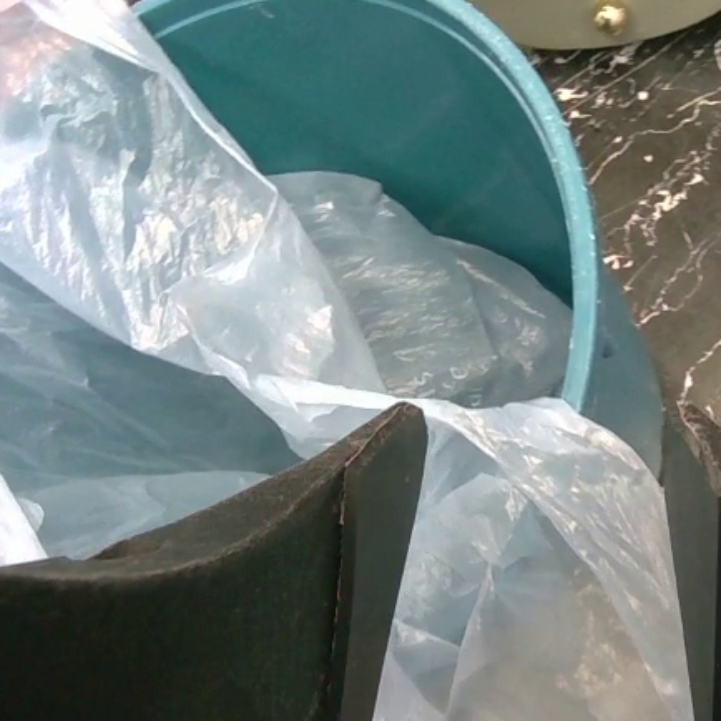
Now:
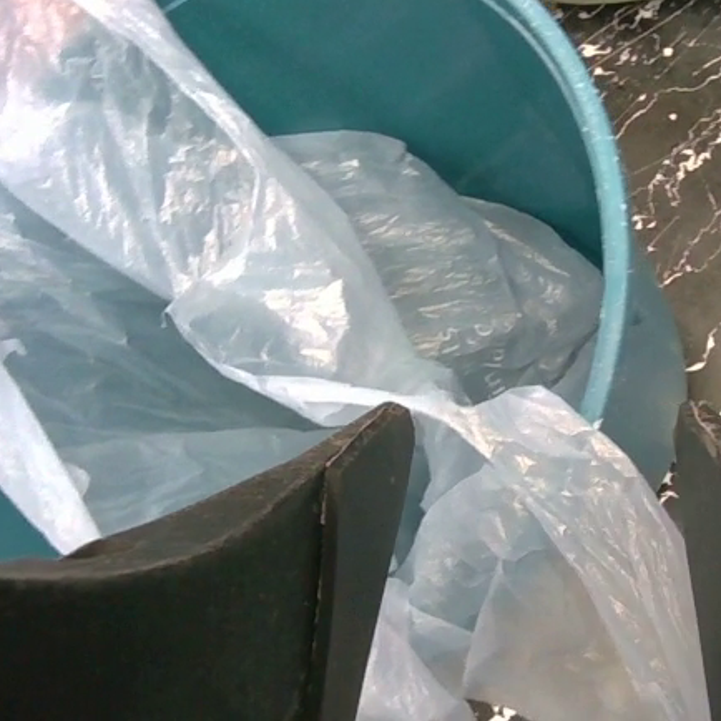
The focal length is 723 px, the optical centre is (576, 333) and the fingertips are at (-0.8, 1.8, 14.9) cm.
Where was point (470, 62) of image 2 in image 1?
[445, 101]
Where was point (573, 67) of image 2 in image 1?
[542, 99]
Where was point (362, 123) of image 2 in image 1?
[338, 164]
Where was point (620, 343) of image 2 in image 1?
[590, 374]
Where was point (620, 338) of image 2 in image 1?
[590, 368]
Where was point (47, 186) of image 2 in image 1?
[7, 229]
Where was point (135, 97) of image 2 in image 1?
[114, 147]
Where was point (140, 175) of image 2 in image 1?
[109, 221]
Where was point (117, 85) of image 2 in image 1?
[92, 132]
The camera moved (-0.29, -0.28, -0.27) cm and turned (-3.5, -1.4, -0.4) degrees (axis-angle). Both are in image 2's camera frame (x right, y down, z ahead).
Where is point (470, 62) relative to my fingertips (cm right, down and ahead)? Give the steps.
Same point in image 1: (445, 101)
Lens distortion: small, but the parallax is too slight for a reliable depth
Estimated depth ≈ 26.1 cm
Right of the camera = (x - centre x) · depth / focal length = (470 - 576) · 26.1 / 723 = -3.8 cm
Down from the camera = (y - centre y) · depth / focal length = (62 - 333) · 26.1 / 723 = -9.8 cm
From the fingertips = (right, down, depth) - fingertips = (-3.8, -9.8, 26.1) - (-0.8, 1.8, 14.9) = (-3.0, -11.6, 11.2) cm
If I closed now, would that point be between the fingertips? no
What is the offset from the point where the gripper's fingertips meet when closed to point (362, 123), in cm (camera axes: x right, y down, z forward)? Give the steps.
Same point in image 1: (338, 164)
Lens distortion: small
Corrected for the turn = (338, 164) rotated by (3.5, 1.4, 0.4) degrees = (355, 117)
Parallax in x = 355 - 362 = -7 px, too small to triangulate
Estimated depth ≈ 32.7 cm
Right of the camera = (x - centre x) · depth / focal length = (362 - 576) · 32.7 / 723 = -9.7 cm
Down from the camera = (y - centre y) · depth / focal length = (123 - 333) · 32.7 / 723 = -9.5 cm
From the fingertips = (right, down, depth) - fingertips = (-9.7, -9.5, 32.7) - (-0.8, 1.8, 14.9) = (-8.9, -11.3, 17.8) cm
If I closed now, would that point be between the fingertips? no
